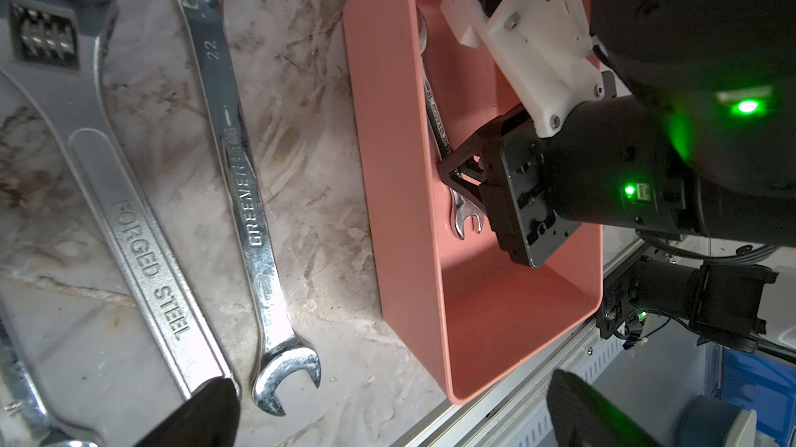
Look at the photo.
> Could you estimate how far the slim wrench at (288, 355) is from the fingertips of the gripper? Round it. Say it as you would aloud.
Thirteen centimetres
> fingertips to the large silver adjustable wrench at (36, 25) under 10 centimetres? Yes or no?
No
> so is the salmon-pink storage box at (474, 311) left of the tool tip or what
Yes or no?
No
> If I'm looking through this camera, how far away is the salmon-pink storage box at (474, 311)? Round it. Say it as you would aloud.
Twenty-six centimetres
